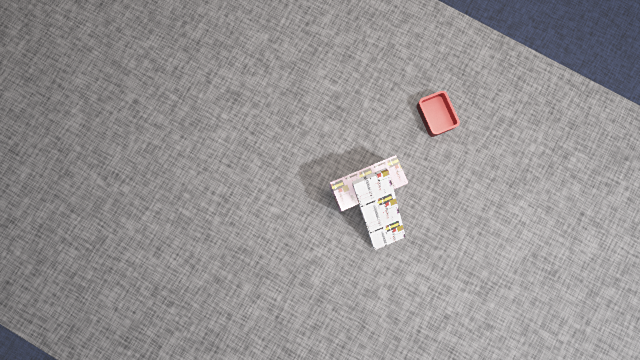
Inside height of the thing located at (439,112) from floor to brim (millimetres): 21
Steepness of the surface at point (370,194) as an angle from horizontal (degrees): 38
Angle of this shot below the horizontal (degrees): 83
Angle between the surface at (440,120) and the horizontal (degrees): 0
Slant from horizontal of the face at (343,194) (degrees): 0
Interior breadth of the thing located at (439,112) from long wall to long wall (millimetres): 51
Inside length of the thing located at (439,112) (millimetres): 69
